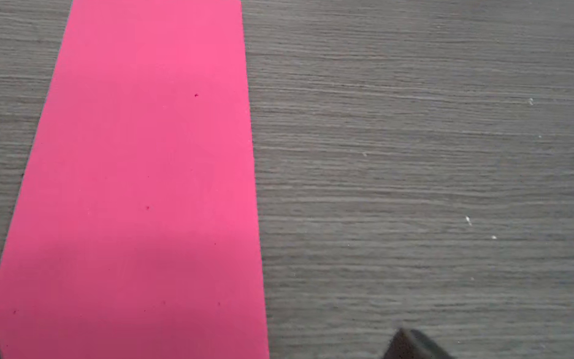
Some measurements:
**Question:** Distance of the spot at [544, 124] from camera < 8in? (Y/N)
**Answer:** N.

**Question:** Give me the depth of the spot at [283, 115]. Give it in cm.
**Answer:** 23.2cm.

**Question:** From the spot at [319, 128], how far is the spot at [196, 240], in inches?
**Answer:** 3.8in.

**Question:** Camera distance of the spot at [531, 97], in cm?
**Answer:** 30.7cm.

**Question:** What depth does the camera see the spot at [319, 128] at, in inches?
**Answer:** 9.3in.

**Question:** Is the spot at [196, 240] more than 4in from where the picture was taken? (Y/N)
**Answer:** Y.

